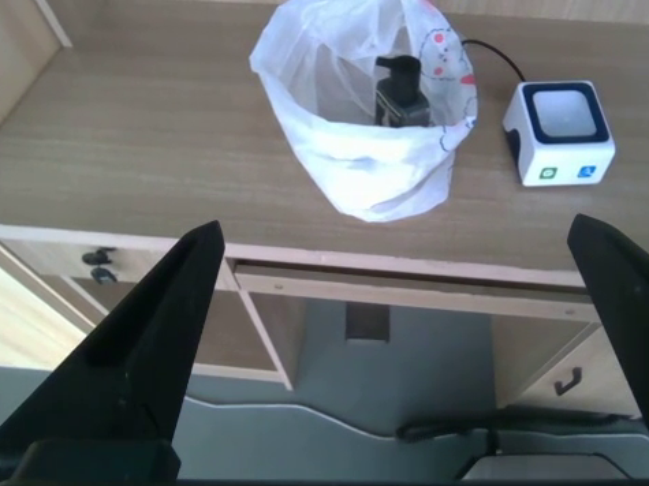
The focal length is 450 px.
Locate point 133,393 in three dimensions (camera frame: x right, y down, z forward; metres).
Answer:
(-0.034, 0.027, 0.083)

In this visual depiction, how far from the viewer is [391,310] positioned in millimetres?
1225

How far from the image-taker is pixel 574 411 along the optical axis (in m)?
0.982

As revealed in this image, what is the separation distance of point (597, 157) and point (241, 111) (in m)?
0.443

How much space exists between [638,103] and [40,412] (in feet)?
2.461

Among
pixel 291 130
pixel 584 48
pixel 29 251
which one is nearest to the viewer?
pixel 291 130

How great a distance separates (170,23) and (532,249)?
64.8cm

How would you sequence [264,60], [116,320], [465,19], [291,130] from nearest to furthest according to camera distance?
[116,320], [291,130], [264,60], [465,19]

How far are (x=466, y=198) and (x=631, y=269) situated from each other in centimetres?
43.8

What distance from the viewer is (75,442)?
0.068 m

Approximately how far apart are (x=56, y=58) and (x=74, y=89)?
0.084 m

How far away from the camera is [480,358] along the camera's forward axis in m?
1.131

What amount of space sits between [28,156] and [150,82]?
0.187 metres

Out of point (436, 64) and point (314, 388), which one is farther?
point (314, 388)

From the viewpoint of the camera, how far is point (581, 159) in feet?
1.618

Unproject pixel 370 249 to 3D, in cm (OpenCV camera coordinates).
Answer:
(5.0, 0.8, 48.8)

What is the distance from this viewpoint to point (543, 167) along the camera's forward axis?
503mm

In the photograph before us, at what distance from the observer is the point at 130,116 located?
623mm

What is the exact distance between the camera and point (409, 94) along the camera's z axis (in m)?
0.464

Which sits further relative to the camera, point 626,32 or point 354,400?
point 354,400

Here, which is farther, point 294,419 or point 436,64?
point 294,419

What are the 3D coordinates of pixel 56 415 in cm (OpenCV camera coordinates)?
(-4.3, 2.8, 7.4)

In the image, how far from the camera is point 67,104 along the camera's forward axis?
2.104 feet
